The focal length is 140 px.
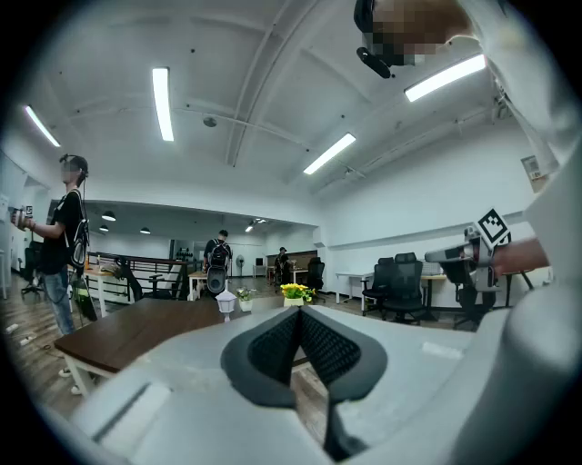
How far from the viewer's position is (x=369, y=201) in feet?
9.388

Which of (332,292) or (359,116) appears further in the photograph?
(332,292)

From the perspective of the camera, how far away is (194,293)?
2929 mm

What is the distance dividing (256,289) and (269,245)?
2.106 meters

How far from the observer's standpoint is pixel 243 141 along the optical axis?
7.610 feet

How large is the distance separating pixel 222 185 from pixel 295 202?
1948mm

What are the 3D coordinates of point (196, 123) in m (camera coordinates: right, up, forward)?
(-1.859, 2.145, 1.847)

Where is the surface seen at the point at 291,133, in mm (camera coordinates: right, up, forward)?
(-53, 1973, 2260)

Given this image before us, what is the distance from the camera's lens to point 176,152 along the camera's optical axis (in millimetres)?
2344

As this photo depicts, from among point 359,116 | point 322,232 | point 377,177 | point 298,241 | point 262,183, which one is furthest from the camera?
point 298,241

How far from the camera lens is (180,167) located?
2387 millimetres

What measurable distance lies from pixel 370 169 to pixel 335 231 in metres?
1.830

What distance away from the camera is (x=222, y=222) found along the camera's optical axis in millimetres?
5560

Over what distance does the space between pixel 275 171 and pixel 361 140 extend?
7.191 ft

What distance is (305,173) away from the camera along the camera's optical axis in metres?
3.406

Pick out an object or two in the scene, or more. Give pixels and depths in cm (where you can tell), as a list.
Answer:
- lantern (225, 303): 44.1 cm
- person (68, 244)

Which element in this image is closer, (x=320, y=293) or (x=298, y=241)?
(x=320, y=293)

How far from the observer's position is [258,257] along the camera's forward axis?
5.894 m
